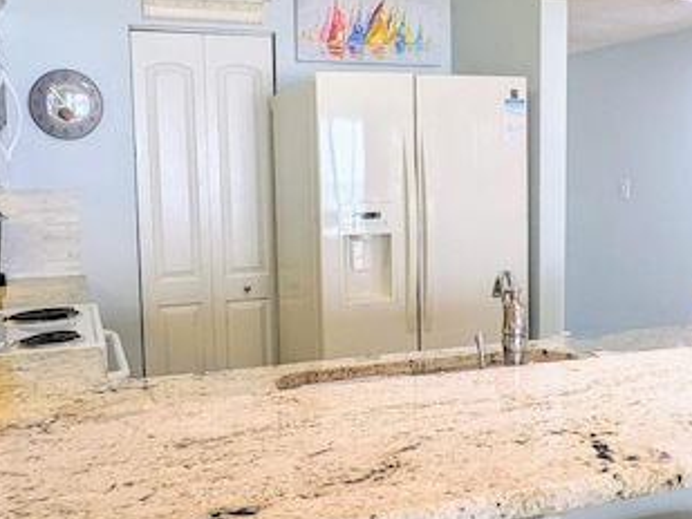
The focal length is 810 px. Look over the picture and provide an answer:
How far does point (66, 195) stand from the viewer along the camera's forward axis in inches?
142

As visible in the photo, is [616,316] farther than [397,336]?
Yes

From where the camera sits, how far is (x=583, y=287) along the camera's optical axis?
490cm

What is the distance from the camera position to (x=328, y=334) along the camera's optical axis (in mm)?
3112

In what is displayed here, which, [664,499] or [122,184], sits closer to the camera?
[664,499]

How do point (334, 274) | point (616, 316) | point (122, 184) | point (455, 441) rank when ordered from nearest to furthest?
1. point (455, 441)
2. point (334, 274)
3. point (122, 184)
4. point (616, 316)

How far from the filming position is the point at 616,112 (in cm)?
454

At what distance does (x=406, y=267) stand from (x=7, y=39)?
194 cm

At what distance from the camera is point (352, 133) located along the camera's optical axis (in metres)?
3.04

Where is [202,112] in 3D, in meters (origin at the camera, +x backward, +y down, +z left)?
(-3.73, -0.67, 0.65)

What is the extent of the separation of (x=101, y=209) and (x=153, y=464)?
9.19ft

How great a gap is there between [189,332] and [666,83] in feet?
8.93

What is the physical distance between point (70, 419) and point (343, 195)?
1954 mm

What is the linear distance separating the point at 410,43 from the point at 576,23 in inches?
31.3

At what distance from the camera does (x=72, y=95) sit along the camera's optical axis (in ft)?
11.6

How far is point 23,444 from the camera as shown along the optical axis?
1.11 m

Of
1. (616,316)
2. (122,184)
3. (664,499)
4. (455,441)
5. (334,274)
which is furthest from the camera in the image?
(616,316)

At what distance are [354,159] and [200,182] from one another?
0.99m

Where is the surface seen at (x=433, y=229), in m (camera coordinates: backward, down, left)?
(-3.15, -0.12, -0.35)

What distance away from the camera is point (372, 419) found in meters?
1.16

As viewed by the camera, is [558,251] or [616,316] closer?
[558,251]

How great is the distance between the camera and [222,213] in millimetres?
3804

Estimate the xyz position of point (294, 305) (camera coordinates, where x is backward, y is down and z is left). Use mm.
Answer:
(-3501, 195, 217)
